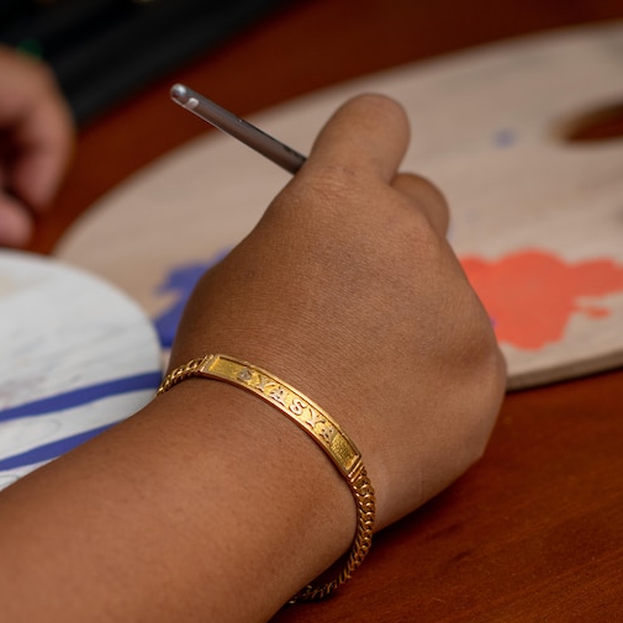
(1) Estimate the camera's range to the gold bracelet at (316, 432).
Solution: Around 15.3 in.
